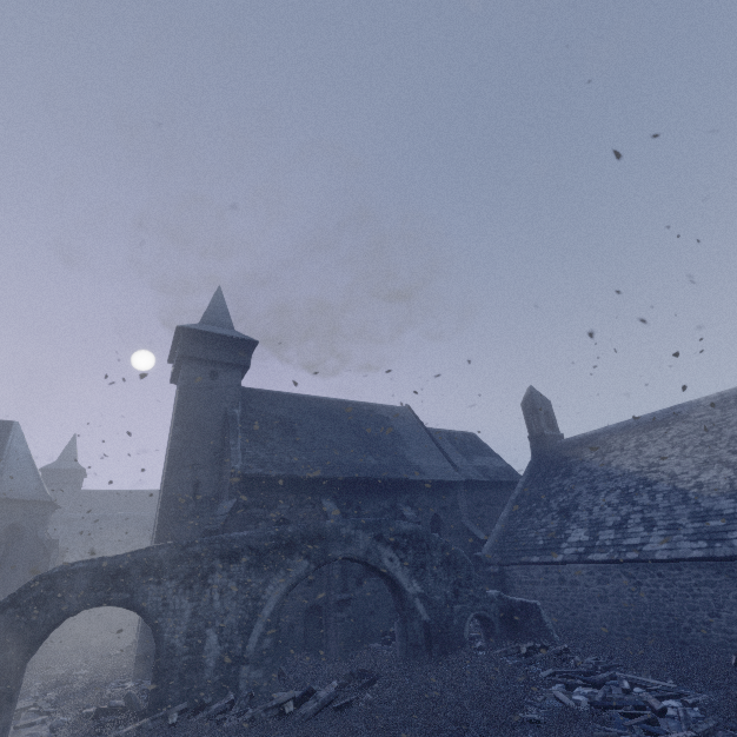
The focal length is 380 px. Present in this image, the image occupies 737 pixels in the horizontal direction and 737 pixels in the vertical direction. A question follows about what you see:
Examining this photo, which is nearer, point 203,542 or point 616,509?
point 203,542

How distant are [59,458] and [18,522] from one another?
33.7 meters

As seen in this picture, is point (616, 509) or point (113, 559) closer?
point (113, 559)

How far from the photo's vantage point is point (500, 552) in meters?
18.8

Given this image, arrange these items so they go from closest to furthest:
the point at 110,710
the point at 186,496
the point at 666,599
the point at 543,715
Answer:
the point at 543,715
the point at 110,710
the point at 666,599
the point at 186,496

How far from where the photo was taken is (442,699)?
8.93 m

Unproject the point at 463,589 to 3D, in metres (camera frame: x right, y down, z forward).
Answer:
(3.61, 8.49, 14.37)

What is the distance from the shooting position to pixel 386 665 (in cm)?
1243

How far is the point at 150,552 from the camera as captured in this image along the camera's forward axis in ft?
35.8

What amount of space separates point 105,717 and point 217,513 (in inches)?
249

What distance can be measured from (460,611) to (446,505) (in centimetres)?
757

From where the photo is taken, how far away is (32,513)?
65.1ft

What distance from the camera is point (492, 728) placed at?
306 inches

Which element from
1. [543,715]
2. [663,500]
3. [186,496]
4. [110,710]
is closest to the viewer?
[543,715]

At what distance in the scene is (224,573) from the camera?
449 inches

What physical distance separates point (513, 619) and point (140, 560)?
43.8 feet

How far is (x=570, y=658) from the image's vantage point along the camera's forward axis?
1162 centimetres

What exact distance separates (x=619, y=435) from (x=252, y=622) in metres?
19.3

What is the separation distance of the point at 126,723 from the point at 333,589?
7.52 metres

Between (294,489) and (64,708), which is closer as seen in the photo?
(64,708)

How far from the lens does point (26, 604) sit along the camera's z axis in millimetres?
9413

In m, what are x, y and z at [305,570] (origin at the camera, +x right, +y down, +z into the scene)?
(-2.08, 6.71, 12.41)

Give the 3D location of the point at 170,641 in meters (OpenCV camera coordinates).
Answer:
(-5.38, 7.43, 10.22)
